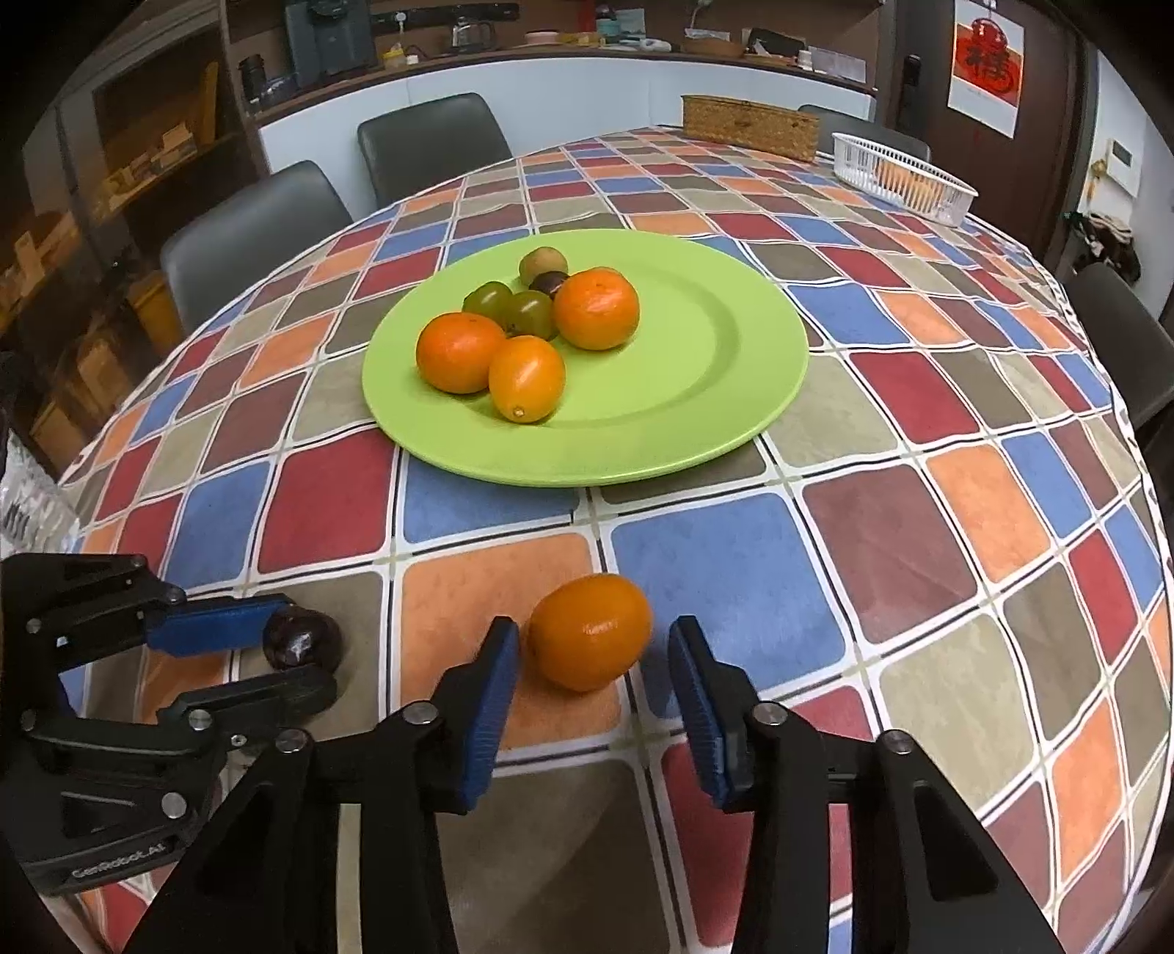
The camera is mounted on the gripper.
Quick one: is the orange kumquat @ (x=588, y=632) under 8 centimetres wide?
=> yes
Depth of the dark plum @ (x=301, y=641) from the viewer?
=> 11.6 centimetres
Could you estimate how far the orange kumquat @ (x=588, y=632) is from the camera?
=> 10.9 centimetres
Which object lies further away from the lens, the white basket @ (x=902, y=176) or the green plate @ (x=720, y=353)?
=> the white basket
